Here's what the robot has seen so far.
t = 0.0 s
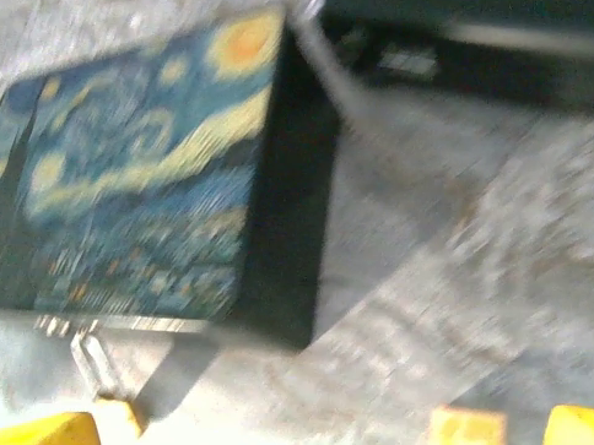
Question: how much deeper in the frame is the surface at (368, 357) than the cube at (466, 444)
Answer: 0.051 m

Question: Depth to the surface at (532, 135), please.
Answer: 0.263 m

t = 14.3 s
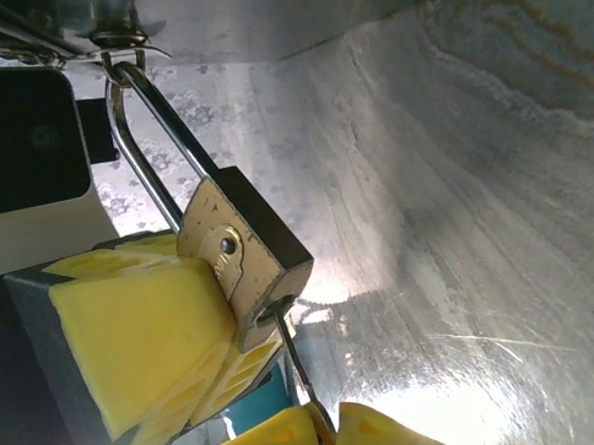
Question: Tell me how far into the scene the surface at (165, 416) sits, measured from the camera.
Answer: 0.104 m

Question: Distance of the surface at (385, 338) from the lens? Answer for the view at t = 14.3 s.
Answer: 0.129 m

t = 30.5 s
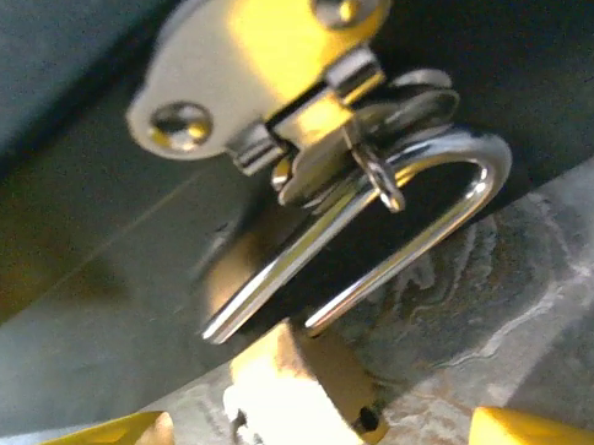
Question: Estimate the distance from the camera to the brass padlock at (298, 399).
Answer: 0.091 m

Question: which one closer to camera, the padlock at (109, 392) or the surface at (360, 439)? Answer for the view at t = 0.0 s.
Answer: the surface at (360, 439)

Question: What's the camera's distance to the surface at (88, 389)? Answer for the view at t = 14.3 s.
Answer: 0.101 m

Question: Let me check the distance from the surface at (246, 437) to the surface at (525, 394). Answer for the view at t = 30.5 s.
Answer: 0.068 m

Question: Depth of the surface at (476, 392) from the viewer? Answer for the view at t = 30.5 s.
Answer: 0.094 m

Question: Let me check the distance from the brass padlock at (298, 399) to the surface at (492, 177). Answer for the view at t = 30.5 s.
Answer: 0.054 m

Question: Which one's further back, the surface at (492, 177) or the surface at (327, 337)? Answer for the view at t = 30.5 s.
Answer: the surface at (327, 337)

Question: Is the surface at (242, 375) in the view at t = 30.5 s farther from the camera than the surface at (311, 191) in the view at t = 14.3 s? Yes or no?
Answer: no

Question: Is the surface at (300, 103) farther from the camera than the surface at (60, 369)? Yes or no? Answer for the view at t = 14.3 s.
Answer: yes

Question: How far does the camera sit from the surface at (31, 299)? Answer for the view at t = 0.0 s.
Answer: 0.264 m

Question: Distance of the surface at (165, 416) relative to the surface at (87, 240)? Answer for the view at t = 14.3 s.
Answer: 0.088 m

